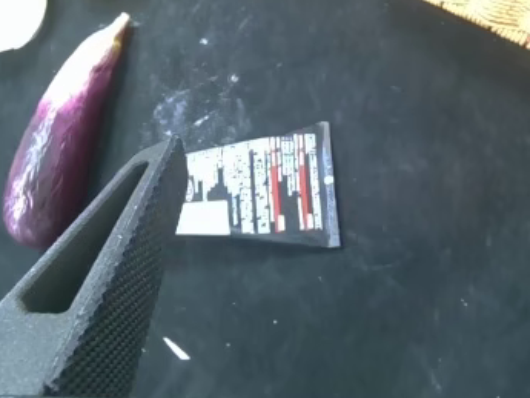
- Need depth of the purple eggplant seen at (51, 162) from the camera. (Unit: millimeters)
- Maybe 326 mm.
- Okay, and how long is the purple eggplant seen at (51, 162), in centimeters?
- I'd put the purple eggplant seen at (51, 162) at 14.6 cm.
